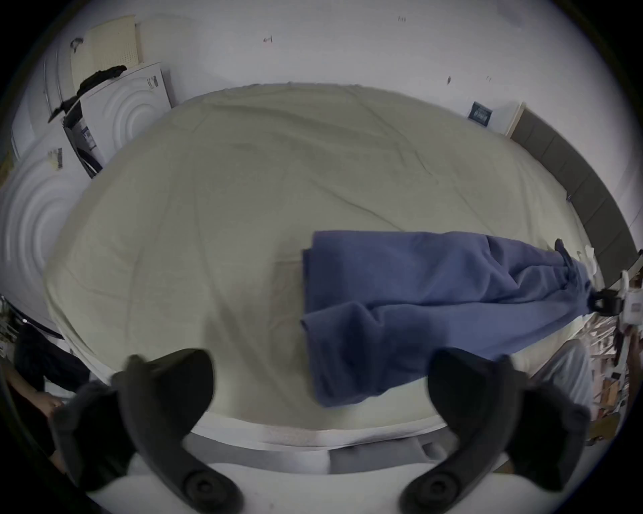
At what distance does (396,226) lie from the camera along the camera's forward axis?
208 mm

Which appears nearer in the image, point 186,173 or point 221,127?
point 186,173

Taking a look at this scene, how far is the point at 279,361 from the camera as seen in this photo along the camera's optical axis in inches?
5.37

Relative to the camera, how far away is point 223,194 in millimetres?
234

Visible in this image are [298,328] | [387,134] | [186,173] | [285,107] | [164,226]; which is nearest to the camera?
[298,328]

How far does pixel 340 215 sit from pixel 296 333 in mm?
136

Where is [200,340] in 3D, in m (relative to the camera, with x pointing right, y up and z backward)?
(-0.109, -0.075, -0.139)

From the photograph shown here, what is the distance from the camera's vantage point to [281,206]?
220 millimetres

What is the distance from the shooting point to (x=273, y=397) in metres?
0.121

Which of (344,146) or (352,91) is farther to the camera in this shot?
(352,91)

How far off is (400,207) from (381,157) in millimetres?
122

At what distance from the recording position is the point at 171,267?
175 millimetres

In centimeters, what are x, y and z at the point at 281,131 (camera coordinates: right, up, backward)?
(-8.3, 26.2, -33.4)

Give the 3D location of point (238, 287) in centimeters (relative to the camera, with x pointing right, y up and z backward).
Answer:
(-7.9, -2.8, -16.8)

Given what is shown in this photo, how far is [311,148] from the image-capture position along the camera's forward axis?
0.961 feet

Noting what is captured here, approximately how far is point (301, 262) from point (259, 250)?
0.153ft

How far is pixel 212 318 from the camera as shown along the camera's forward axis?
0.151m

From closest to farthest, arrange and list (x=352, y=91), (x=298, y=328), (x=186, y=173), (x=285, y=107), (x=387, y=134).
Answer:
(x=298, y=328), (x=186, y=173), (x=387, y=134), (x=285, y=107), (x=352, y=91)

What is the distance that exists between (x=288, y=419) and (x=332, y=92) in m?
0.935

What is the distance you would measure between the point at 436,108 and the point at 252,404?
1.162m

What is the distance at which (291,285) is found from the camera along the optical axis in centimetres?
17.1

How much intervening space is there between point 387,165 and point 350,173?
7.1cm

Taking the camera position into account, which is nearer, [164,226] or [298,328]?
[298,328]
